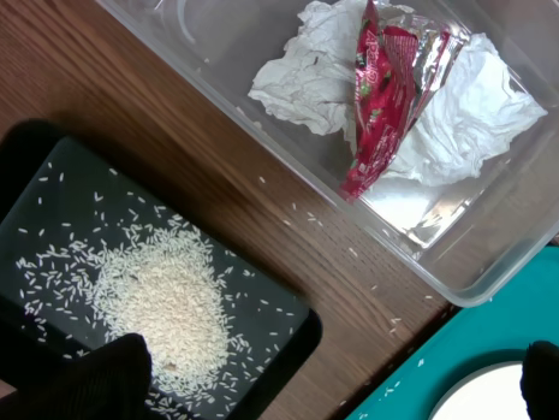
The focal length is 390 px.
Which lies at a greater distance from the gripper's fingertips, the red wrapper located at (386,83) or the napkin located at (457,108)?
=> napkin
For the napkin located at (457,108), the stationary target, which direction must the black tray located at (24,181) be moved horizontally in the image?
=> right
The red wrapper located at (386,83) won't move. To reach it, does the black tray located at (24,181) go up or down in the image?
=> up
